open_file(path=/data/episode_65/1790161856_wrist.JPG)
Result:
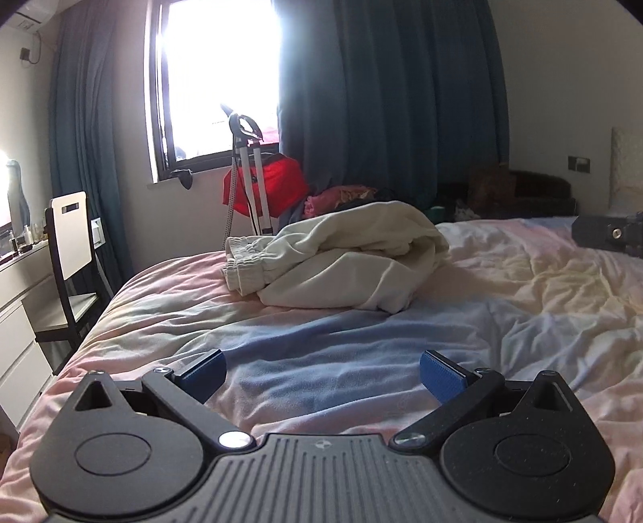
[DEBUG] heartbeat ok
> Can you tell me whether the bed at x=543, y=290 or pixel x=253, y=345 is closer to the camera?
pixel x=253, y=345
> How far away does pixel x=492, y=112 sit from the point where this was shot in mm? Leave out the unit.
1612
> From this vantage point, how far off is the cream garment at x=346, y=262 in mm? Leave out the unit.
427
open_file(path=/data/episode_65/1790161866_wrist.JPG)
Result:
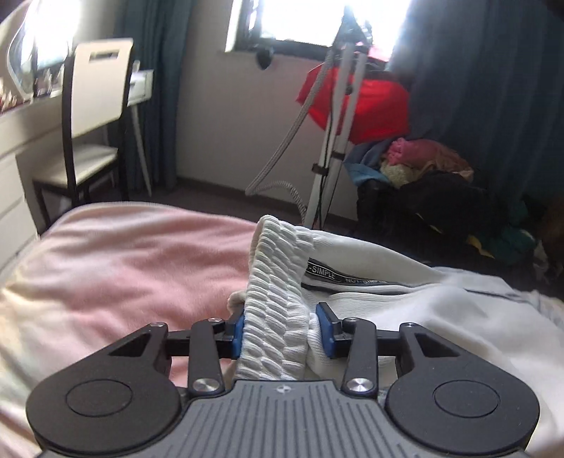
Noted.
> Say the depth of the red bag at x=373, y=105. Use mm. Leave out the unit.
772
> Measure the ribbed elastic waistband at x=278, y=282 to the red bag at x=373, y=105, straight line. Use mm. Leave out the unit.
856
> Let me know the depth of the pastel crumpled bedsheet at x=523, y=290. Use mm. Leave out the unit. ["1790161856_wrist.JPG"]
454
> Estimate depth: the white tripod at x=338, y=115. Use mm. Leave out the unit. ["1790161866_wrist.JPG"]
649
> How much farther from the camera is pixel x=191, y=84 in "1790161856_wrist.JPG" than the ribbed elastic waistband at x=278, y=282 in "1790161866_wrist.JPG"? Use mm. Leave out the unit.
1296
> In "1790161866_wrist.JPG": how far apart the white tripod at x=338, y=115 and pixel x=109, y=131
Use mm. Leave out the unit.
1388
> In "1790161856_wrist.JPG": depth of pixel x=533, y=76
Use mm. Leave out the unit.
1241
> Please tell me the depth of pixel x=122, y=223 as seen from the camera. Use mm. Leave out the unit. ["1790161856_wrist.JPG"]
1517
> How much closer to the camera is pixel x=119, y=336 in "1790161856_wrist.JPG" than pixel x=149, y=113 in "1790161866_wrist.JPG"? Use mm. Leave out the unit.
811
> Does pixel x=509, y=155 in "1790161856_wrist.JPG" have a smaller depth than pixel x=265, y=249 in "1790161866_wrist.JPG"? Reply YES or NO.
NO
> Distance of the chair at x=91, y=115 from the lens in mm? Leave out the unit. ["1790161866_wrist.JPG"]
691
